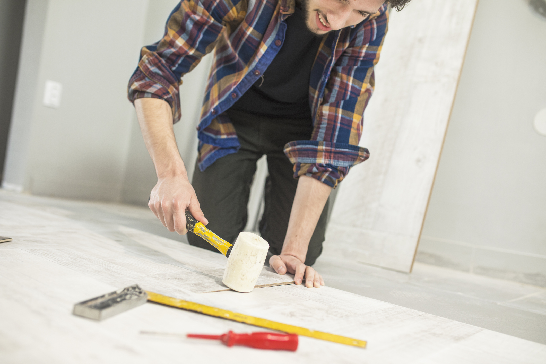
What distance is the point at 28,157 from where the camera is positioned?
230 cm

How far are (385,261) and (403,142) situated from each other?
0.69 metres

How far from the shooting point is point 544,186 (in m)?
2.15

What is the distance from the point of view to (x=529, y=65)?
221cm

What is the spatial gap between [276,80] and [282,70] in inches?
1.9

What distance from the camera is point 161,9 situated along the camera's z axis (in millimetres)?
2715

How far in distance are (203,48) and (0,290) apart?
931mm

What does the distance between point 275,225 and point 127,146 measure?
5.53 ft

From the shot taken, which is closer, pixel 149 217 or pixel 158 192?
pixel 158 192

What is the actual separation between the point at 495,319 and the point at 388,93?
4.87 feet

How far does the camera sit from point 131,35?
8.75ft

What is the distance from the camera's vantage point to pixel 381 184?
216 cm

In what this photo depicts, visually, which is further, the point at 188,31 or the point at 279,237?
the point at 279,237

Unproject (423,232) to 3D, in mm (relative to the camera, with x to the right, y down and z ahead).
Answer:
(978, 329, 2410)

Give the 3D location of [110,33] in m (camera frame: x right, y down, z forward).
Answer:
(-1.11, -1.01, 2.54)

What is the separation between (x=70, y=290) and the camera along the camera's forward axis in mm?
678

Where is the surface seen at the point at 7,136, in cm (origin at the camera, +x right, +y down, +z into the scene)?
(-191, -33, 267)

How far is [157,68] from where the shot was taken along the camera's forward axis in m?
1.21

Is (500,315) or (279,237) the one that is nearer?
(500,315)

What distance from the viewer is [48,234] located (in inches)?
45.5

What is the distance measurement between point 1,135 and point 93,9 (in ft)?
3.66

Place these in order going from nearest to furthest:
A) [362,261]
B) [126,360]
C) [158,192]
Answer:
[126,360]
[158,192]
[362,261]

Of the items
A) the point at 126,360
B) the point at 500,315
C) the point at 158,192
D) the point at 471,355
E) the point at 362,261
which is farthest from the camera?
the point at 362,261
